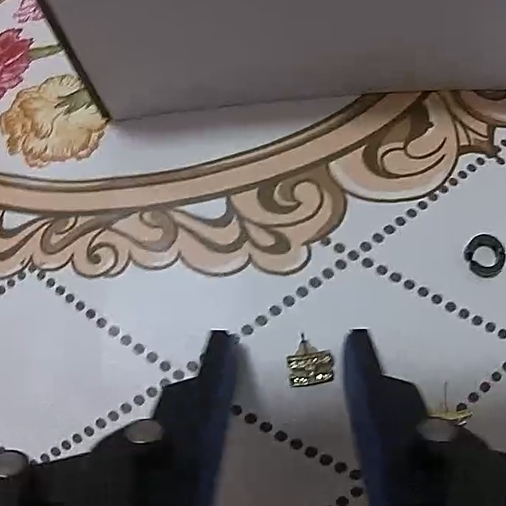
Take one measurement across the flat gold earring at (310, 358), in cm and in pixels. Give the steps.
Physical size ≈ 1.3 cm
Opposite edges: (287, 362), (332, 356)
Size in the image = sqrt((332 - 287)^2 + (362 - 356)^2) = 45 px
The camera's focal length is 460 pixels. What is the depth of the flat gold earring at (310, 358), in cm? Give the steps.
Distance from the camera = focal length * physical size / size in the image = 460 * 1.3 / 45 = 13.3 cm
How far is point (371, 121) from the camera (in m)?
0.157
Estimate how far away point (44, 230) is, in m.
0.143
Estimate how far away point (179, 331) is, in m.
0.130
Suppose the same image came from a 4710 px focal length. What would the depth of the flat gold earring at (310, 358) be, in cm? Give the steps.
Distance from the camera = focal length * physical size / size in the image = 4710 * 1.3 / 45 = 136.1 cm
